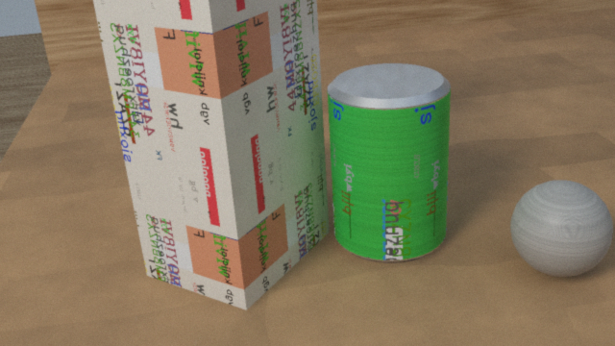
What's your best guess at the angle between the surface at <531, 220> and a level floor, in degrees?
~62 deg.

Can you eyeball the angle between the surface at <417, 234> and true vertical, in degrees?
~0 deg.

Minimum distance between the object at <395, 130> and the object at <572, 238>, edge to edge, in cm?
~4 centimeters.

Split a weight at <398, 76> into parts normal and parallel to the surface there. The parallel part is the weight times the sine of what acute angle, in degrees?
~0 deg.

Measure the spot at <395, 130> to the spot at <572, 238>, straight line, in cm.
~11 centimeters.

